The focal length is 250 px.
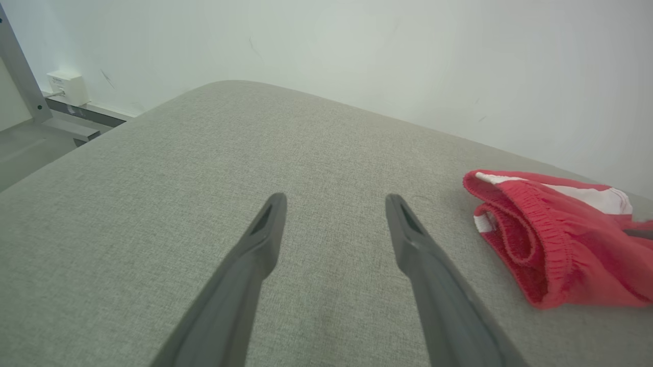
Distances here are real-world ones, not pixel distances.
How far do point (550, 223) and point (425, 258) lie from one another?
168mm

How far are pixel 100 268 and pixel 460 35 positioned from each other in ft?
2.201

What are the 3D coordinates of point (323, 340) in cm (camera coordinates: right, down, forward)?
(-0.2, 9.4, 15.6)

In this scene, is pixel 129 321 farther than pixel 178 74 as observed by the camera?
No

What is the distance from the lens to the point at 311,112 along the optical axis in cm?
37.5

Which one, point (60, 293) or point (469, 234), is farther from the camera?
point (469, 234)

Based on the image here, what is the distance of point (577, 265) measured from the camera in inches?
6.68

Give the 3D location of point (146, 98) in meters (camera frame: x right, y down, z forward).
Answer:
(-0.539, -0.284, 0.722)

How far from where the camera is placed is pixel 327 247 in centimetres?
20.0

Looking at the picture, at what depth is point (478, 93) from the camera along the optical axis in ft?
1.838

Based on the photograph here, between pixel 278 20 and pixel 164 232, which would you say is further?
pixel 278 20

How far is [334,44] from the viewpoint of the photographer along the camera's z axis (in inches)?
21.87

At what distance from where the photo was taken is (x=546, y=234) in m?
0.174

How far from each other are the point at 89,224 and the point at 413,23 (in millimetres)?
619

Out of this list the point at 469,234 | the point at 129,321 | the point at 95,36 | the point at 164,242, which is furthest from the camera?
the point at 95,36

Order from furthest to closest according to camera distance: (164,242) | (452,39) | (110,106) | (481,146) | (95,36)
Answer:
(110,106) → (95,36) → (452,39) → (481,146) → (164,242)

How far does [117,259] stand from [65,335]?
0.166 ft

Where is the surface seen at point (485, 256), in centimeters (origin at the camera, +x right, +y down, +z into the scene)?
(14.2, 5.7, 21.9)

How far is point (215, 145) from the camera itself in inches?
10.73

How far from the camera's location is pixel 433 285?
71 mm

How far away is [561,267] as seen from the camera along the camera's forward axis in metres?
0.166

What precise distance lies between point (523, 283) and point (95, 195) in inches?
14.26

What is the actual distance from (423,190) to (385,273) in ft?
0.382
